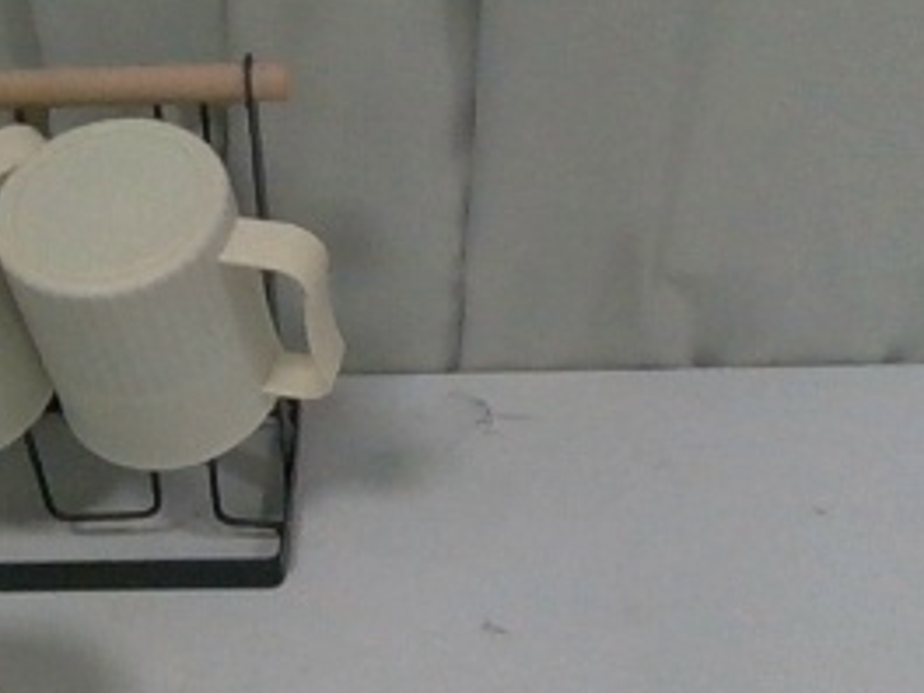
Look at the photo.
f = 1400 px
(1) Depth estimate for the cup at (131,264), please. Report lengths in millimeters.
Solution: The depth is 417 mm.
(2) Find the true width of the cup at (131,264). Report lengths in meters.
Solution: Around 0.088 m across.
